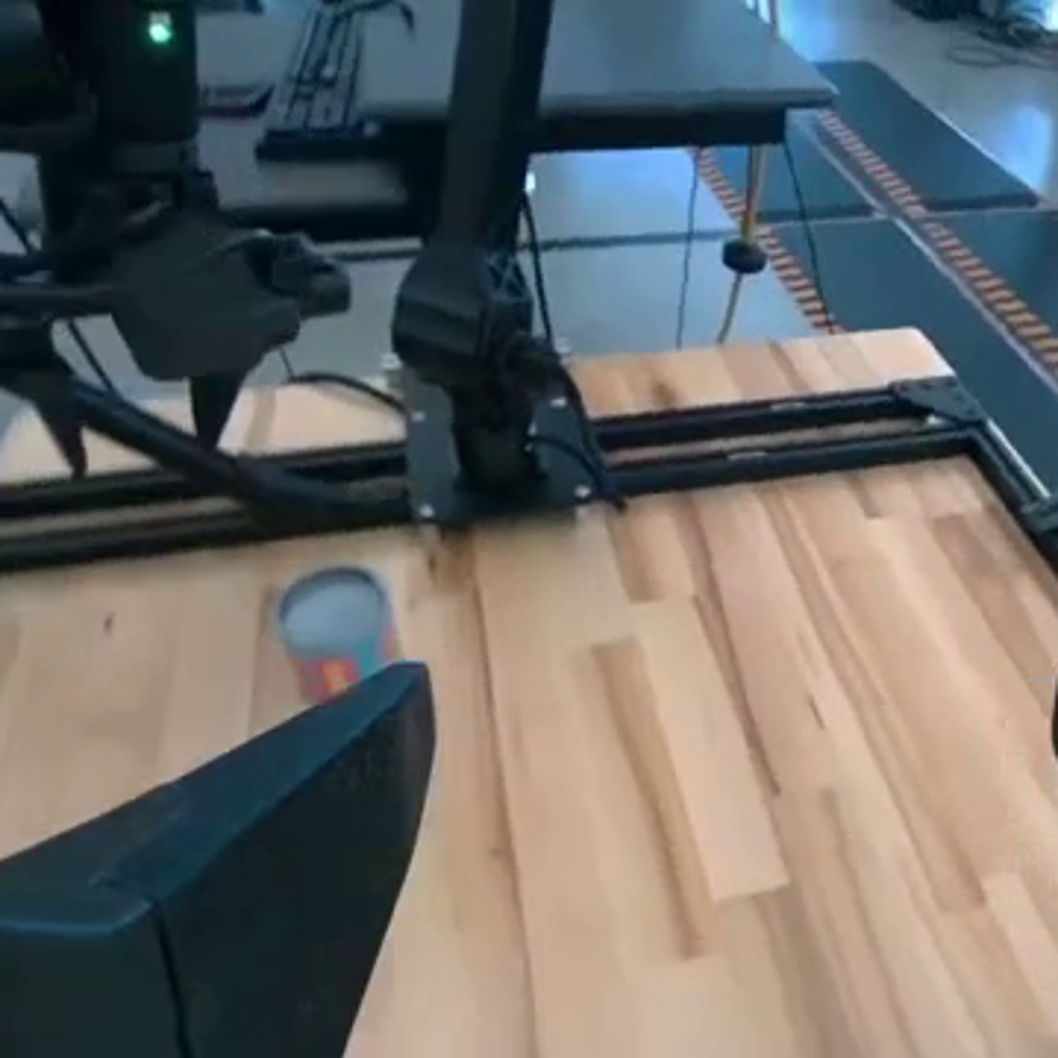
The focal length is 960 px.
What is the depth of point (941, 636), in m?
0.618
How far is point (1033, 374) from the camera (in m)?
2.352
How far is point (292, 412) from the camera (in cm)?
74.4
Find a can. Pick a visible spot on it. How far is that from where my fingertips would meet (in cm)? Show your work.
Where the fingertips would meet: pixel (762, 697), depth ≈ 10.9 cm
Can: pixel (333, 606), depth ≈ 54.6 cm
Ahead = object depth - fingertip depth = 54.6 - 10.9 = 43.7 cm
Right of the fingertips ≈ -20.1 cm
Down from the fingertips ≈ 2.3 cm
Distance = √(ahead² + right² + down²) = √(43.7² + (-20.1)² + 2.3²) = 48.2 cm
